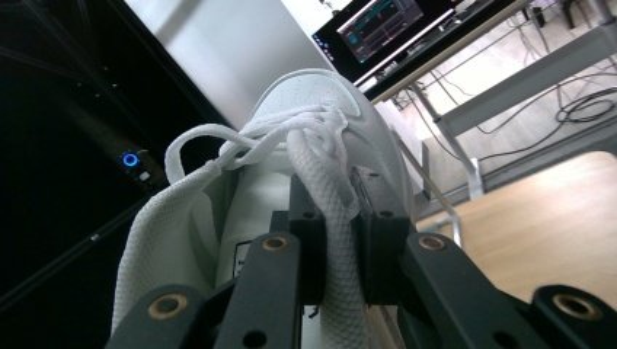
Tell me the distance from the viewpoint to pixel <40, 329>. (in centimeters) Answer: 105.0 cm.
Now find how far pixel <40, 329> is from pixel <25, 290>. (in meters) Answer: 0.140 m.
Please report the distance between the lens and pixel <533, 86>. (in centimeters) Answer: 146.5 cm.
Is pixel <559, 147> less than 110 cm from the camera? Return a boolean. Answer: False
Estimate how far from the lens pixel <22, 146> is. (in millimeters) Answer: 1216 mm.
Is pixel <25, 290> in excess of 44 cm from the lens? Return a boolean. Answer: True
